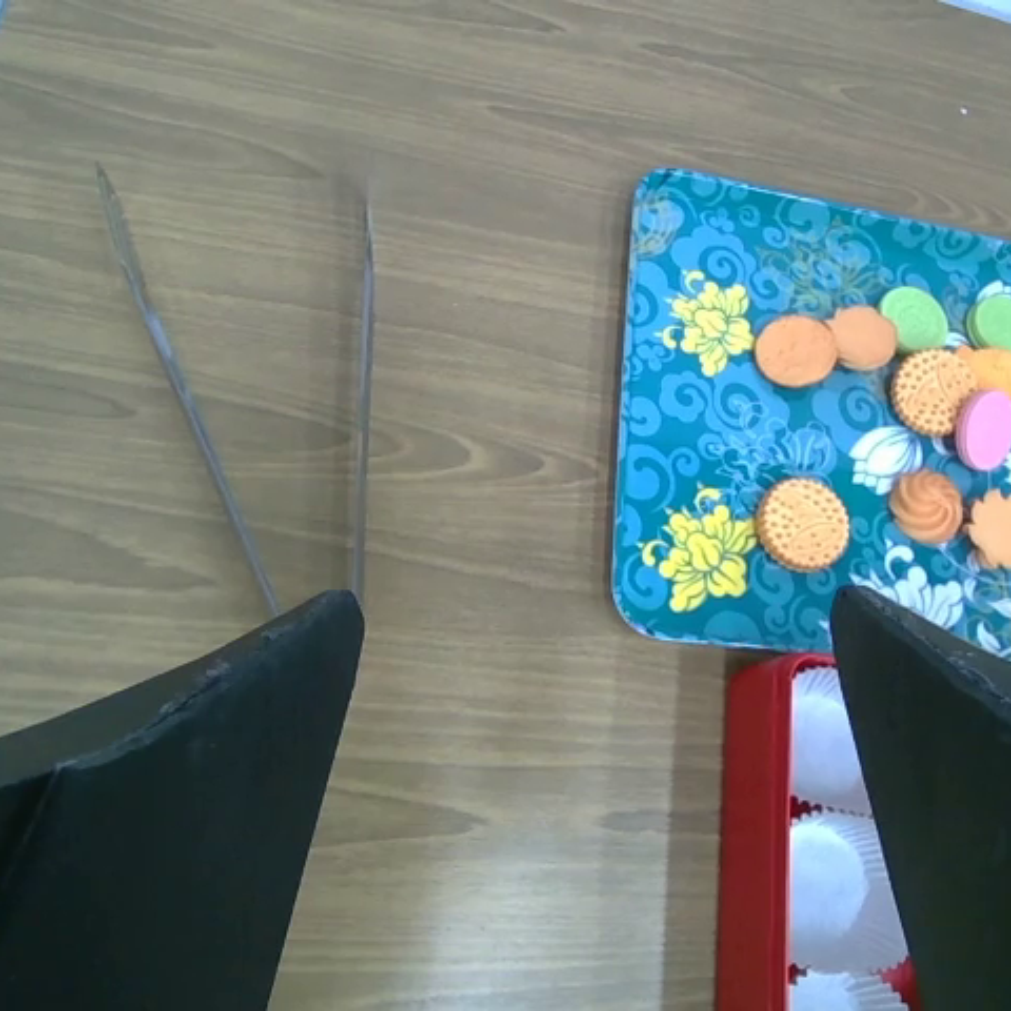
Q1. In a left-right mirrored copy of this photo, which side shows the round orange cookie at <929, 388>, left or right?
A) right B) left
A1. B

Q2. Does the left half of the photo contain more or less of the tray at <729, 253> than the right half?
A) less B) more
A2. A

